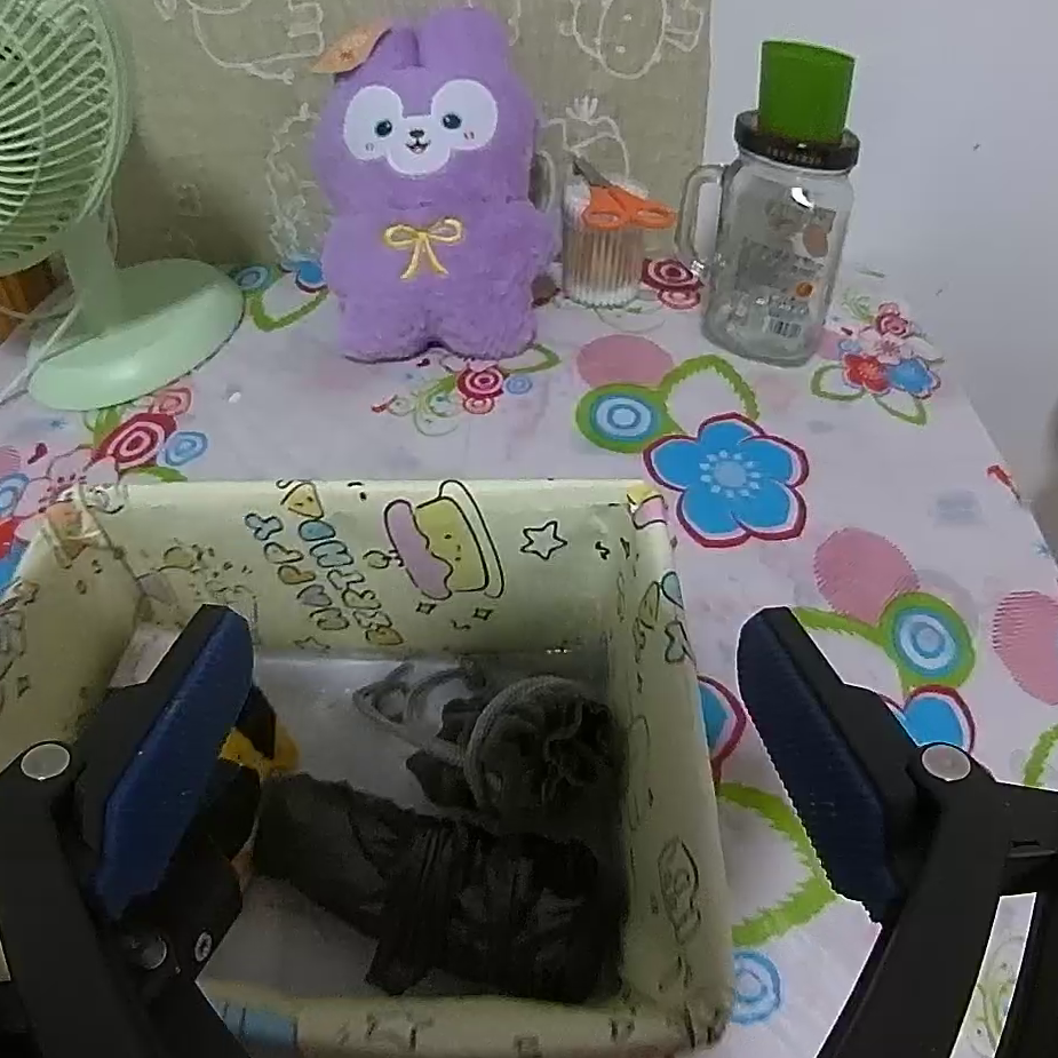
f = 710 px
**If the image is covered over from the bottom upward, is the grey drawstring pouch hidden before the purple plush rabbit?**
yes

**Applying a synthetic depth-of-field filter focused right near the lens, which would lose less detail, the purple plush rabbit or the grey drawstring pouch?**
the grey drawstring pouch

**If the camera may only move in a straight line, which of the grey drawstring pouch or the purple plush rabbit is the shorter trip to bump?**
the grey drawstring pouch

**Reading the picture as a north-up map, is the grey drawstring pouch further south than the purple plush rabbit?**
yes

